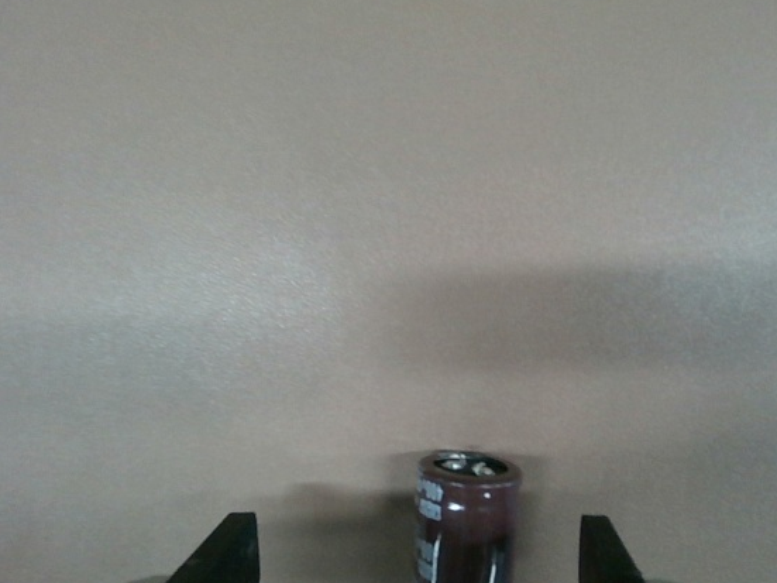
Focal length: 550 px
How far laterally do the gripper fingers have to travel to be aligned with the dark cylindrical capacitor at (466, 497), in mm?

14 to the right

